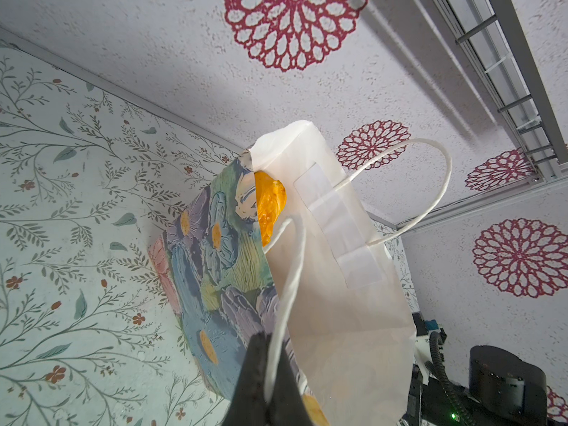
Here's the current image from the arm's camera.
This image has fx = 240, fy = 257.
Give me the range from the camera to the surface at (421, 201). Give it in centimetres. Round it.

87 centimetres.

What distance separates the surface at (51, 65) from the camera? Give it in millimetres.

340 millimetres.

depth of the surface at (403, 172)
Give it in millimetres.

709 millimetres.

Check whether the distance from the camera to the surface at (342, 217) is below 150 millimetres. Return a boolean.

False

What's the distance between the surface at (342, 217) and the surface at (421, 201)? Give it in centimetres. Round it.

74 centimetres.

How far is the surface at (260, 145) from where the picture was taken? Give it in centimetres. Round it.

20 centimetres.

